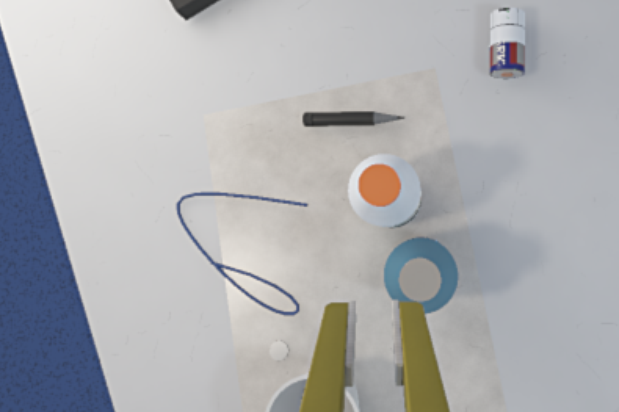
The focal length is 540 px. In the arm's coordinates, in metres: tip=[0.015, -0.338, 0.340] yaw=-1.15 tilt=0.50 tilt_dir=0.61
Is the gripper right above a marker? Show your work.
Marker: pixel (347, 118)
Where the gripper would land: (411, 255)
Offset right in the picture ≈ -0.065 m
Offset up in the picture ≈ 0.129 m
Picture right, in the arm's axes = (cos(yaw), sin(yaw)) = (cos(-1.15), sin(-1.15)) = (0.408, -0.913)
Picture up, in the arm's axes = (-sin(yaw), cos(yaw)) = (0.913, 0.408)
Move = offset right · picture right + offset up · picture up = -0.065 · (0.408, -0.913) + 0.129 · (0.913, 0.408) = (0.091, 0.112) m
New position = tip + move = (0.015, -0.338) + (0.091, 0.112) = (0.106, -0.226) m
Length of the move = √(0.091² + 0.112²) = 0.144 m
Lined up (within 0.02 m)? 0.144 ≥ 0.02, so no
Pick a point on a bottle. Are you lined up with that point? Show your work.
Bottle: pixel (420, 273)
Where the gripper would land: (411, 255)
Offset right in the picture ≈ 0.007 m
Offset up in the picture ≈ -0.012 m
Picture right, in the arm's axes = (cos(yaw), sin(yaw)) = (cos(-1.15), sin(-1.15)) = (0.408, -0.913)
Picture up, in the arm's axes = (-sin(yaw), cos(yaw)) = (0.913, 0.408)
Move = offset right · picture right + offset up · picture up = 0.007 · (0.408, -0.913) + (-0.012) · (0.913, 0.408) = (-0.008, -0.011) m
New position = tip + move = (0.015, -0.338) + (-0.008, -0.011) = (0.007, -0.349) m
Length of the move = √((-0.008)² + (-0.011)²) = 0.014 m
Lined up (within 0.02 m)? 0.014 < 0.02, so yes
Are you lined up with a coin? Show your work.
Coin: pixel (279, 350)
Where the gripper would land: (411, 255)
Offset right in the picture ≈ -0.130 m
Offset up in the picture ≈ -0.092 m
Picture right, in the arm's axes = (cos(yaw), sin(yaw)) = (cos(-1.15), sin(-1.15)) = (0.408, -0.913)
Picture up, in the arm's axes = (-sin(yaw), cos(yaw)) = (0.913, 0.408)
Move = offset right · picture right + offset up · picture up = -0.130 · (0.408, -0.913) + (-0.092) · (0.913, 0.408) = (-0.137, 0.081) m
New position = tip + move = (0.015, -0.338) + (-0.137, 0.081) = (-0.122, -0.257) m
Length of the move = √((-0.137)² + 0.081²) = 0.159 m
Lined up (within 0.02 m)? 0.159 ≥ 0.02, so no
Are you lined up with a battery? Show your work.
Battery: pixel (506, 43)
Where the gripper would land: (411, 255)
Offset right in the picture ≈ 0.090 m
Offset up in the picture ≈ 0.193 m
Picture right, in the arm's axes = (cos(yaw), sin(yaw)) = (cos(-1.15), sin(-1.15)) = (0.408, -0.913)
Picture up, in the arm's axes = (-sin(yaw), cos(yaw)) = (0.913, 0.408)
Move = offset right · picture right + offset up · picture up = 0.090 · (0.408, -0.913) + 0.193 · (0.913, 0.408) = (0.213, -0.003) m
New position = tip + move = (0.015, -0.338) + (0.213, -0.003) = (0.228, -0.341) m
Length of the move = √(0.213² + (-0.003)²) = 0.213 m
Lined up (within 0.02 m)? 0.213 ≥ 0.02, so no
